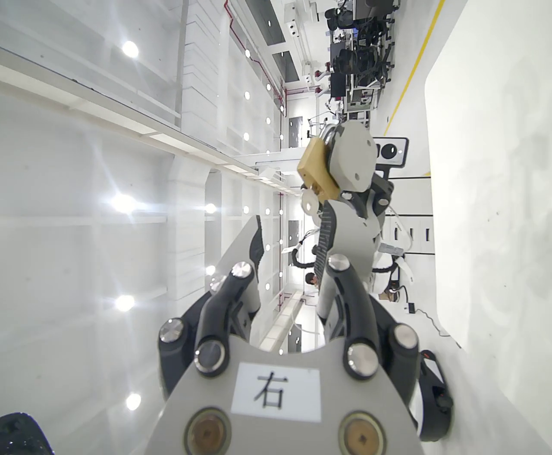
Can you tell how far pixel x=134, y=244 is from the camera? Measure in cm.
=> about 330.4 cm
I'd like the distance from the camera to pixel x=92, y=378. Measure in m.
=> about 2.591 m
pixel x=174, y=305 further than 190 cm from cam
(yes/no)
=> yes
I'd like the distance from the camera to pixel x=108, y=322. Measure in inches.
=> about 113.7 in
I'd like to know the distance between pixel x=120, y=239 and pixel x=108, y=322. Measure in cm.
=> about 125.3 cm
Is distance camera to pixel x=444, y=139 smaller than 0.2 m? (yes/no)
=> no
